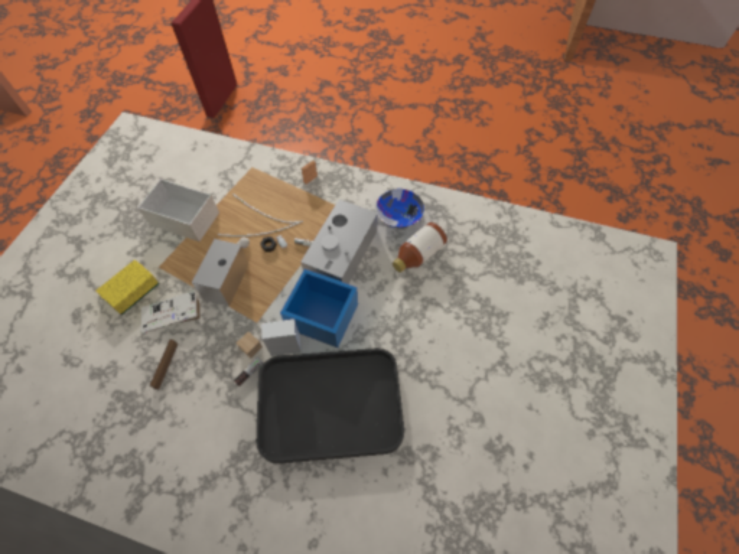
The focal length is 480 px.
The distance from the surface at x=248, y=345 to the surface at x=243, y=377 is 6.3 centimetres.
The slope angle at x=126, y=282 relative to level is 0 deg.
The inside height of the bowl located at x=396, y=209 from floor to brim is 3.4 centimetres.
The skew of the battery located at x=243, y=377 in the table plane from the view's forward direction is 41 deg.
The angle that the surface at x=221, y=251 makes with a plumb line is 89 deg.
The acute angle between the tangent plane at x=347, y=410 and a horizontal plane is 0 deg.
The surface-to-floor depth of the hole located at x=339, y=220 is 2.5 centimetres.
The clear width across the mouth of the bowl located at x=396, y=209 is 11.1 centimetres.
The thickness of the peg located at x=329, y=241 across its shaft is 3.7 centimetres.
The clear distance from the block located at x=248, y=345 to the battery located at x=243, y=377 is 1.1 centimetres.
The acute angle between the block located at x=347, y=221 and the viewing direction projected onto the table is 25 deg.
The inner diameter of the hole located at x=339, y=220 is 3.5 centimetres.
